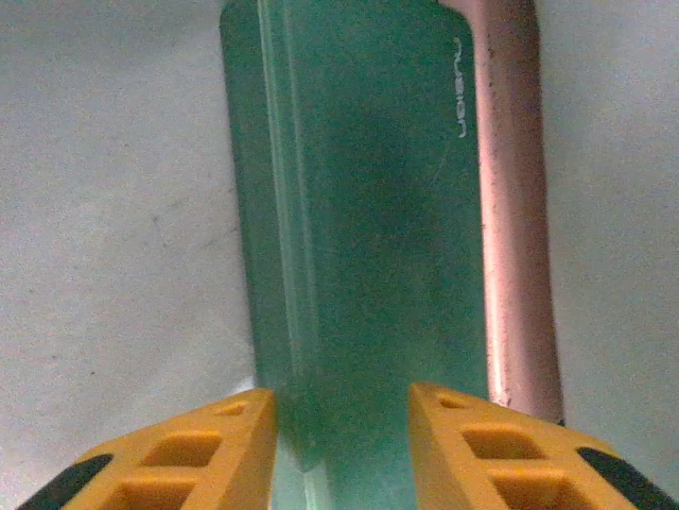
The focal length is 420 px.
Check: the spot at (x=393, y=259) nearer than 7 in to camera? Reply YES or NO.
YES

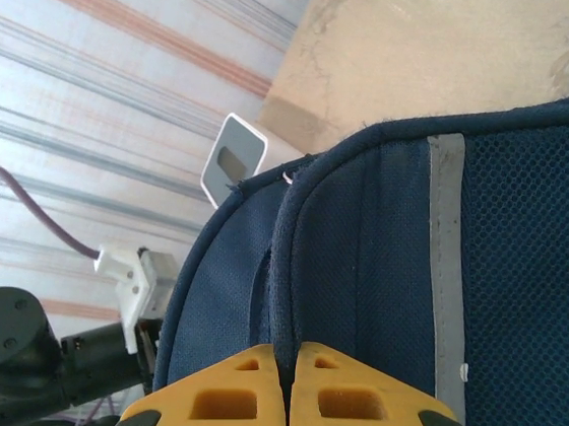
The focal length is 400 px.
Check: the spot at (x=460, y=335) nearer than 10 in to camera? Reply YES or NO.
YES

